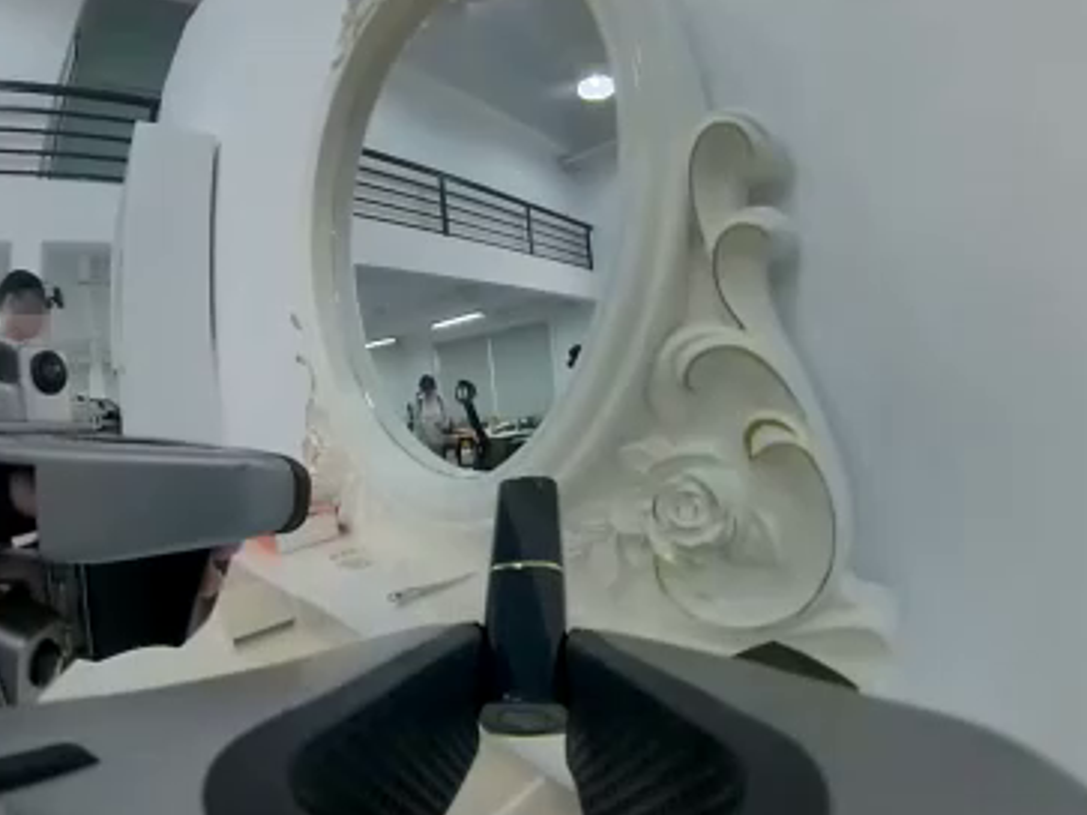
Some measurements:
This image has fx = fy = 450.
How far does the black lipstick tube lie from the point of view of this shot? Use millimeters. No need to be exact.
113 mm
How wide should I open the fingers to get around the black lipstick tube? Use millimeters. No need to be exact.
20 mm
